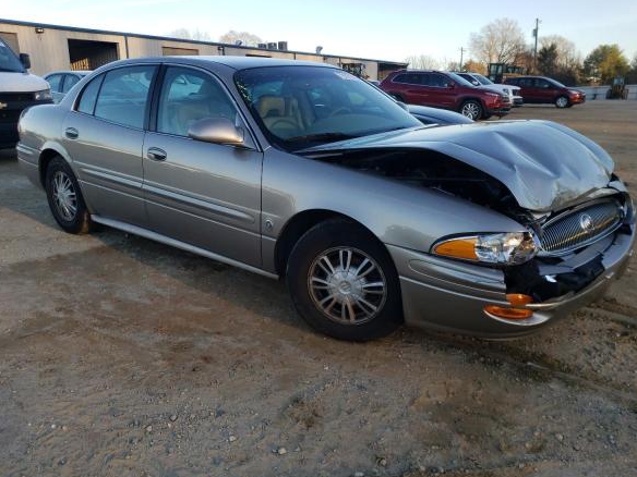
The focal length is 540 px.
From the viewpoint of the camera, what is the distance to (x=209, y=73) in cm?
374

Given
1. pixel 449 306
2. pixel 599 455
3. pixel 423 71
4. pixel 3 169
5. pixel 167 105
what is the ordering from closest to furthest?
pixel 599 455 → pixel 449 306 → pixel 167 105 → pixel 3 169 → pixel 423 71

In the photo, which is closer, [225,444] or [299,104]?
[225,444]

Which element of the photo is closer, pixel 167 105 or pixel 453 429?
pixel 453 429

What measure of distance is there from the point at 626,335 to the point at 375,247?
1.66m

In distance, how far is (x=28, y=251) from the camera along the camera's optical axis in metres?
4.73

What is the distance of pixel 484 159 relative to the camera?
282 cm

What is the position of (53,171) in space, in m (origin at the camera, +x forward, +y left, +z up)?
(5.05, 2.49, 0.63)

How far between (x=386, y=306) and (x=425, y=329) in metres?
0.24

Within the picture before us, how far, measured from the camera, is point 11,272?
13.9 feet

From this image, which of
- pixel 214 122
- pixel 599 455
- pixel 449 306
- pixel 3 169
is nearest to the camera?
pixel 599 455

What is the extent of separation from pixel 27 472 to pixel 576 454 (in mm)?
2254

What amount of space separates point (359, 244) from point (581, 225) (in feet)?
4.03

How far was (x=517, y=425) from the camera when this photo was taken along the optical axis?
2.46 m

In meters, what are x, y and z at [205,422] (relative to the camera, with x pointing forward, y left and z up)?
(2.47, 0.52, -0.85)

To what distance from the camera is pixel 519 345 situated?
313 centimetres

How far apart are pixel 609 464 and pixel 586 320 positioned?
1379mm

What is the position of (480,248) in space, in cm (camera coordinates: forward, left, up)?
(258, -77, -5)

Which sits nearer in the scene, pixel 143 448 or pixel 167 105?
pixel 143 448

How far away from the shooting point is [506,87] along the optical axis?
22276 mm

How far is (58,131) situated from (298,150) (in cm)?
272

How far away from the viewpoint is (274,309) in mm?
3621

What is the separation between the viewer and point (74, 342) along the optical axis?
3170 mm
